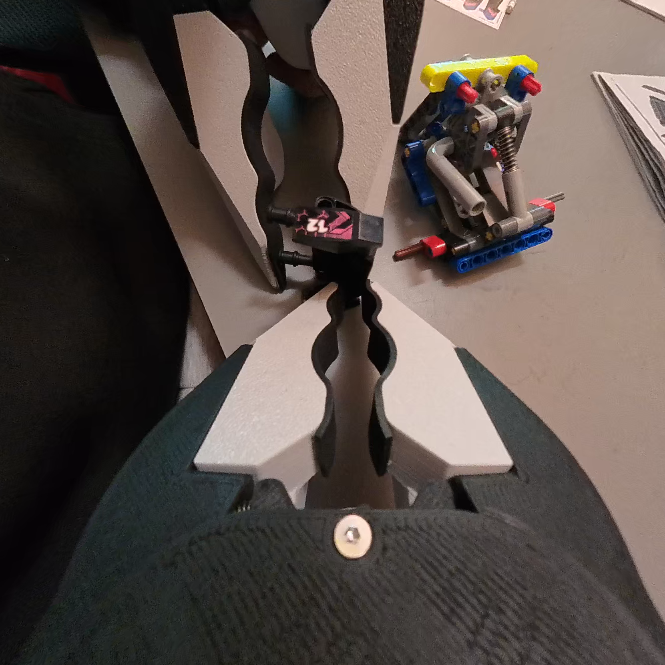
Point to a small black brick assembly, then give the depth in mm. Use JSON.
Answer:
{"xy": [338, 235], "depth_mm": 97}

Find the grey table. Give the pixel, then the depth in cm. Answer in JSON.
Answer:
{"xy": [551, 343], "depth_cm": 16.4}

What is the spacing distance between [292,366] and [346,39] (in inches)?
4.27

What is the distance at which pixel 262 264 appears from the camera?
0.147 m

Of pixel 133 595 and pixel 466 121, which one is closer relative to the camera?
pixel 133 595

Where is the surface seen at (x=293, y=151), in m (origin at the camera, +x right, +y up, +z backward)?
(-0.021, 0.105, -0.179)

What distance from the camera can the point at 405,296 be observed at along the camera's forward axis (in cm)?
16.4

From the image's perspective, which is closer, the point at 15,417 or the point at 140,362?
the point at 15,417

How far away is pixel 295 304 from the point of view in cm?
15.8

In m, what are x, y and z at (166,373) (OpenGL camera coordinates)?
(-0.080, -0.019, -0.165)

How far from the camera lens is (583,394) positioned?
0.159 meters

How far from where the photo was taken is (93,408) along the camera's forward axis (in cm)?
13.5

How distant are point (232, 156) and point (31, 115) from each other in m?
0.118

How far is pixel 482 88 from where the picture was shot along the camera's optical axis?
0.127 m

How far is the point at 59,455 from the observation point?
12.6 centimetres

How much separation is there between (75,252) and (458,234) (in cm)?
17.5

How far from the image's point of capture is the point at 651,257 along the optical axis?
184 mm

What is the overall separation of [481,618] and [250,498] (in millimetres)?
41

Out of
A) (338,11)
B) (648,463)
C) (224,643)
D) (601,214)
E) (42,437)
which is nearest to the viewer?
(224,643)
